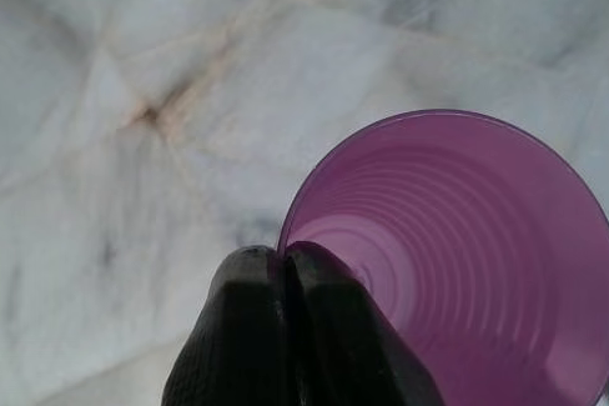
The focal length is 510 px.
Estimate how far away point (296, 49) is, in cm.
71.0
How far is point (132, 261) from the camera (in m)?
0.746
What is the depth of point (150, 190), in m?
0.746
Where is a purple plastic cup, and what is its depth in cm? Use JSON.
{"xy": [476, 237], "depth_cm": 14.0}
